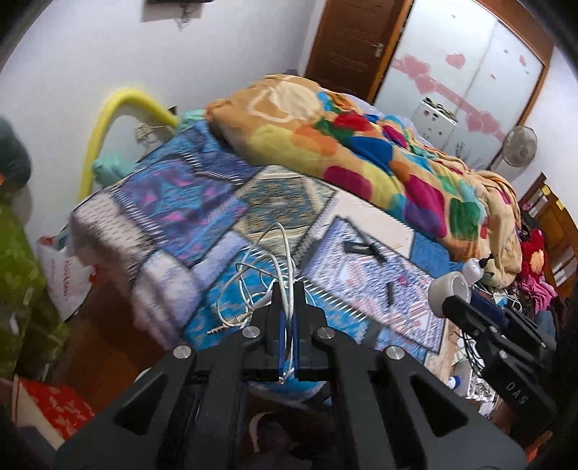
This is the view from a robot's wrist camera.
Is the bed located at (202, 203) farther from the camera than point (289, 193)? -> no
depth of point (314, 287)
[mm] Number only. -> 368
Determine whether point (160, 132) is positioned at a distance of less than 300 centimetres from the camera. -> yes
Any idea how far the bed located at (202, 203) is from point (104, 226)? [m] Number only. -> 0.206
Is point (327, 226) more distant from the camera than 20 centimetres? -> yes
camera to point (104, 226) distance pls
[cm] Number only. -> 30.7
